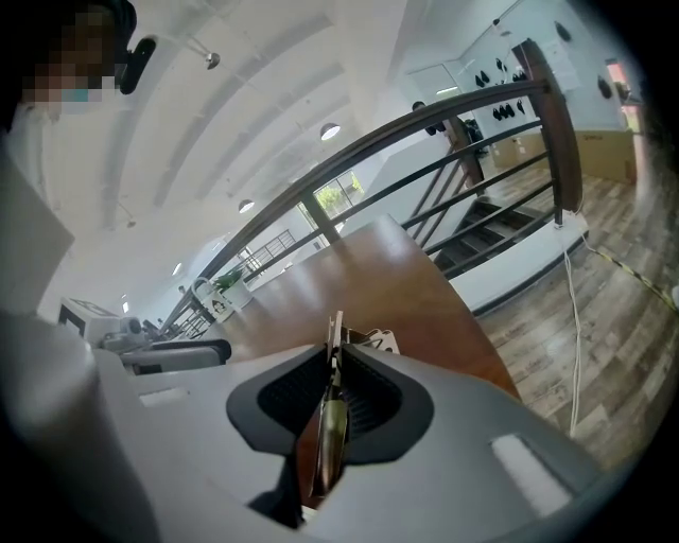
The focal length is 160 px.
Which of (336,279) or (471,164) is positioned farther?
(471,164)

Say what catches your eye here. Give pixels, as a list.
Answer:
- clip (333, 408)

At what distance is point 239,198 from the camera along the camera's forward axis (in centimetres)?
501.2

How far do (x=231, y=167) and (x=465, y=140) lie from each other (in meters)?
5.352

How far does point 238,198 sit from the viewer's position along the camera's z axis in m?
5.000

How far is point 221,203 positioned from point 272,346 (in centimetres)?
631.8

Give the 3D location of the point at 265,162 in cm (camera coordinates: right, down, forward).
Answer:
(-227.0, -338.4, 438.9)

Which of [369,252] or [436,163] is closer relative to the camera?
[369,252]

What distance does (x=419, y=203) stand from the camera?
1797 mm

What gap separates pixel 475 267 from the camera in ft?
2.803

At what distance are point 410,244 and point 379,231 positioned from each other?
15.3 centimetres

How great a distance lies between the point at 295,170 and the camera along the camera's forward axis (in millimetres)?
4959

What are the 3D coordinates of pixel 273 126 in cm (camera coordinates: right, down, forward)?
(-163.1, -365.0, 319.5)

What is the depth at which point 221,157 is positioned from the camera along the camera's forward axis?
3.120 meters

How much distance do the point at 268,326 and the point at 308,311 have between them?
0.114 metres

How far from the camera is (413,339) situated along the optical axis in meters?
0.124

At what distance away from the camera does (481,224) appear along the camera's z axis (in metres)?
0.617

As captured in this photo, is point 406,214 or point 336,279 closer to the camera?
point 336,279
